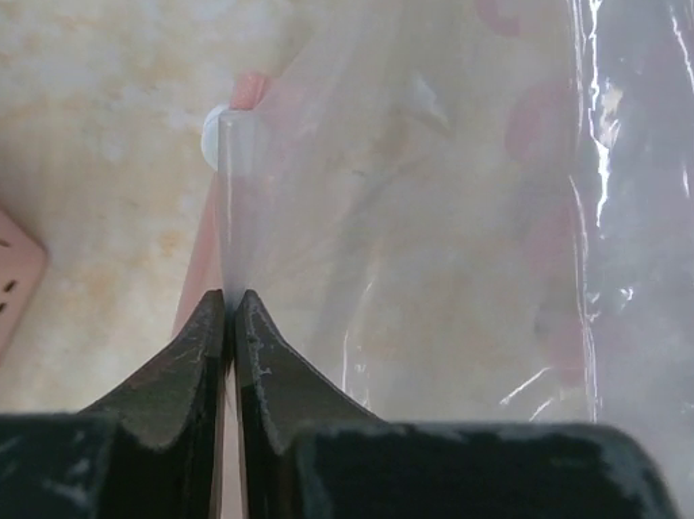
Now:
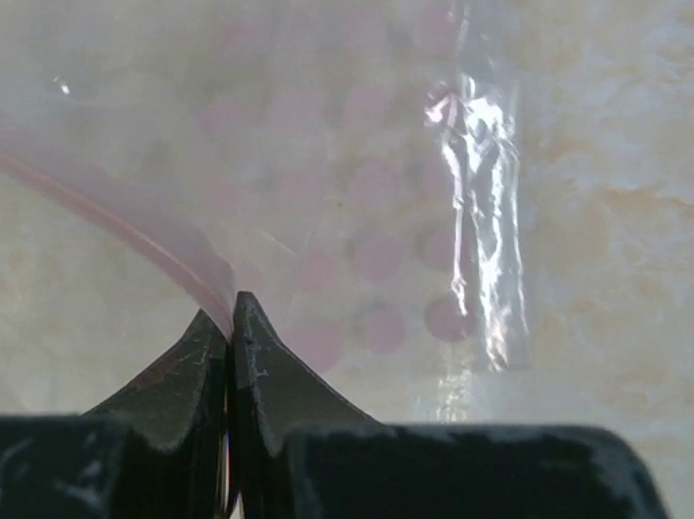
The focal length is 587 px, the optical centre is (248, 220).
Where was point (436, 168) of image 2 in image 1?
out of view
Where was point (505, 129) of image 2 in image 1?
out of view
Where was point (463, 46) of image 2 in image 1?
out of view
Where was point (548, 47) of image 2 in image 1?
out of view
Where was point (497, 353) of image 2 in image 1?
out of view
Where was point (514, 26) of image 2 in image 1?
out of view
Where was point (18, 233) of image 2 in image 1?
[177, 206]
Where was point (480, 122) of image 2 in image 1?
out of view
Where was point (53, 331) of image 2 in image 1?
hidden
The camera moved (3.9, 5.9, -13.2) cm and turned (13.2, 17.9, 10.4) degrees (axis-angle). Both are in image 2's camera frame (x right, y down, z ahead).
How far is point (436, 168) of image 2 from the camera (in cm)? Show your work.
In image 1: out of view, so can't triangulate
Estimated depth ~ 34.3 cm
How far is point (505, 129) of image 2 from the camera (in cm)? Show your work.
In image 1: out of view, so can't triangulate
Estimated depth ~ 33.9 cm
